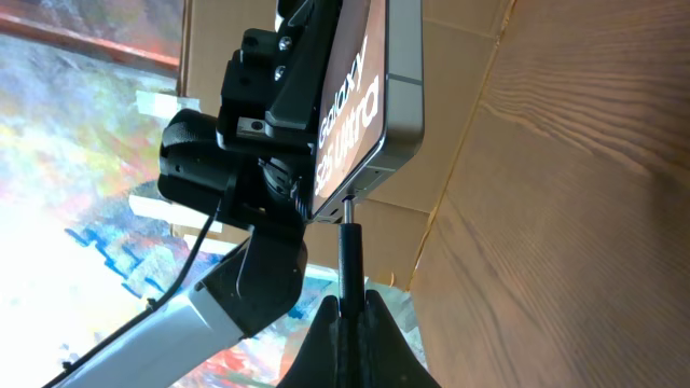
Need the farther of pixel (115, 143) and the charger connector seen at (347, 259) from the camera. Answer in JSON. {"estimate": "pixel (115, 143)"}
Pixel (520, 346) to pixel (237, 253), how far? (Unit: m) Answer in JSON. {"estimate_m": 0.332}
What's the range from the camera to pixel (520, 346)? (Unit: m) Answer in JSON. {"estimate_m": 0.389}
